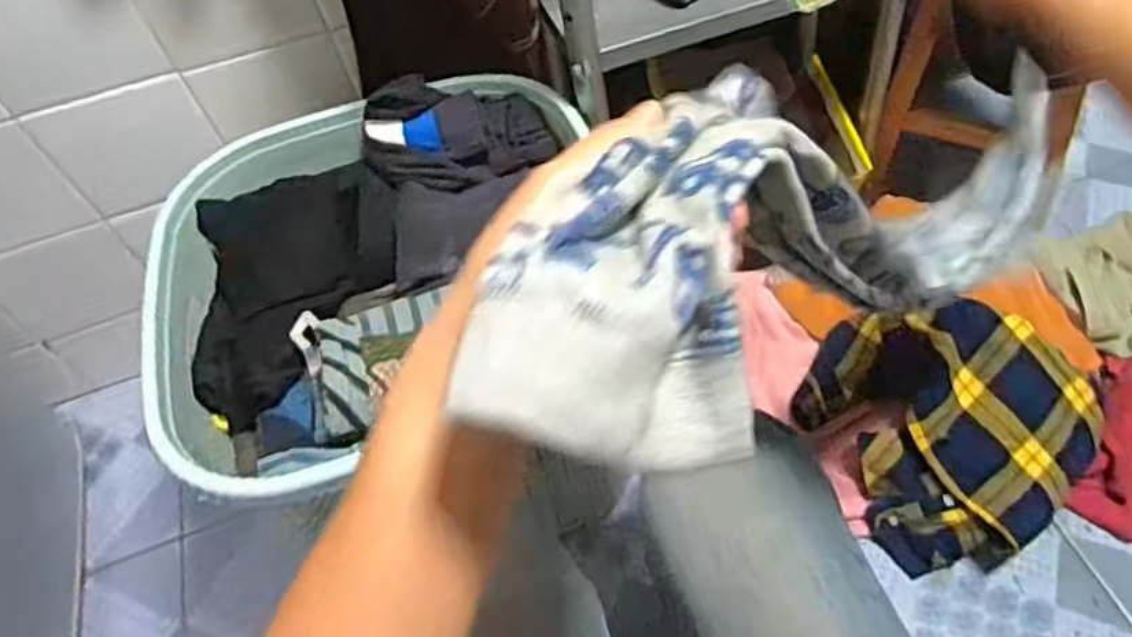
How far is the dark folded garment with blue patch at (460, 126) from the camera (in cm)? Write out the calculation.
Edge pixels: (362, 126), (561, 147)
Physical size ≈ 20.3 cm
Size in the image = sqrt((561 - 362)^2 + (147 - 126)^2) = 200 px
Focal length ≈ 790 px
Distance from the camera = focal length * physical size / size in the image = 790 * 20.3 / 200 = 80.2 cm
